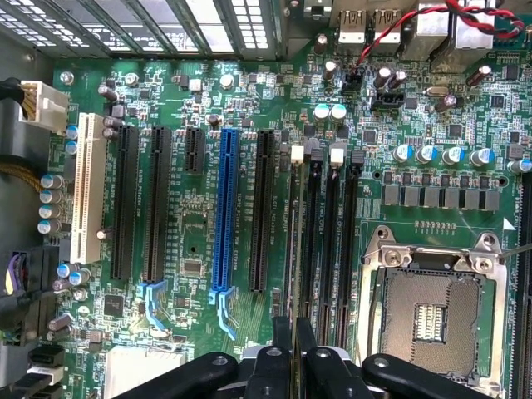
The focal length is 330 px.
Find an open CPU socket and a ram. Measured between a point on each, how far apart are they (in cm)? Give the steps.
Open CPU socket: at (432, 310), depth ≈ 17.9 cm
Ram: at (291, 241), depth ≈ 18.7 cm
Difference in the image plane ≈ 8.6 cm
Depth difference = 18.7 - 17.9 = 0.8 cm
Distance = √(difference in the image plane² + depth difference²) = √(8.6² + 0.8²) = 8.6 cm
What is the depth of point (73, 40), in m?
0.180
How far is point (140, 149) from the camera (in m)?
0.197
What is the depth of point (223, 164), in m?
0.184
